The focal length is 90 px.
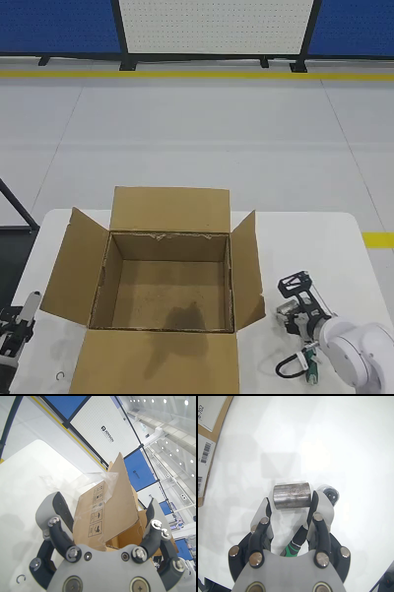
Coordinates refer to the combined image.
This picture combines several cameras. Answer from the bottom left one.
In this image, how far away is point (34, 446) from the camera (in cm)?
37.0

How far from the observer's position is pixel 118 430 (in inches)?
75.72

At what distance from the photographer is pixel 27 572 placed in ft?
0.653

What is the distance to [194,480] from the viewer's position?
14.796 feet

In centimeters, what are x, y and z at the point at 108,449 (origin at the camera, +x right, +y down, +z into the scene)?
(27.4, -114.9, 224.6)

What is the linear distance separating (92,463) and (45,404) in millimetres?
1444

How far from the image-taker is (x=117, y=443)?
6.995 ft

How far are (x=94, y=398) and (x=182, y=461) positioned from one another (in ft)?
20.109

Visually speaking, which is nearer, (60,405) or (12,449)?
(12,449)

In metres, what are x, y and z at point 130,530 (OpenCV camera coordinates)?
(0.176, 0.199, 0.466)

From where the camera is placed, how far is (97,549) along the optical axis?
19.8cm

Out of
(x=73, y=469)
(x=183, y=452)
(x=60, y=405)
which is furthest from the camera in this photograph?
(x=183, y=452)

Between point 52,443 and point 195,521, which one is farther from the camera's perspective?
point 195,521

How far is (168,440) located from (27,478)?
724.5cm

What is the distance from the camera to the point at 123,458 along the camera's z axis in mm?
2406

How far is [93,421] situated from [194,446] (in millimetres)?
4958

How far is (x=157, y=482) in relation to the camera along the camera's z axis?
283.0cm
